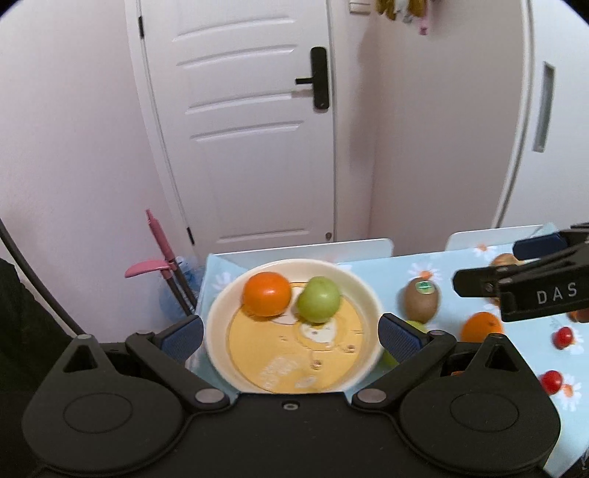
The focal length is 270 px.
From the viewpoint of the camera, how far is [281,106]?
1018mm

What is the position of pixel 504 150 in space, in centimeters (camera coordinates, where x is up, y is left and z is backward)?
(20.5, -41.9, -38.8)

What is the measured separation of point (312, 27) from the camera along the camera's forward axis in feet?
2.63

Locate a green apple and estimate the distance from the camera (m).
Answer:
(318, 300), 0.297 m

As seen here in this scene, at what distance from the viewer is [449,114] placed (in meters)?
0.55

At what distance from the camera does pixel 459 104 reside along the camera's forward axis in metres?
0.49

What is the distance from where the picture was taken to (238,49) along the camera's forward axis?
0.85 metres

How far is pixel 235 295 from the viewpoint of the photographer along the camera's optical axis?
0.34 m

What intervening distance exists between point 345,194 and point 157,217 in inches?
35.34

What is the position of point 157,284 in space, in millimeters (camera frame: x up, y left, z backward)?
(-131, 576, -1079)

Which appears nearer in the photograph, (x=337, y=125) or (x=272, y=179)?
(x=337, y=125)

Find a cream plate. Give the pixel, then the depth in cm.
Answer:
[220, 324], 31.1 cm

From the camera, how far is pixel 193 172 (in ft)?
3.83

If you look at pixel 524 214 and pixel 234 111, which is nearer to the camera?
pixel 524 214

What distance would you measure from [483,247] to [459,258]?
0.238 feet

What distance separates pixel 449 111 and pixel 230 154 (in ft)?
2.95

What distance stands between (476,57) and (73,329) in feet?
3.08

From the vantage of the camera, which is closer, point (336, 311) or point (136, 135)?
point (336, 311)

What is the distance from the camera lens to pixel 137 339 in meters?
0.09
